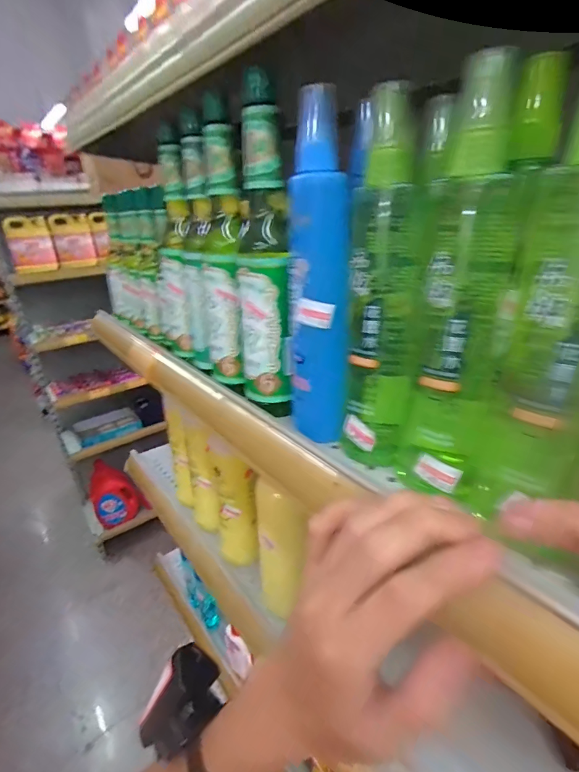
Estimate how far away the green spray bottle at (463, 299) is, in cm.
20.2
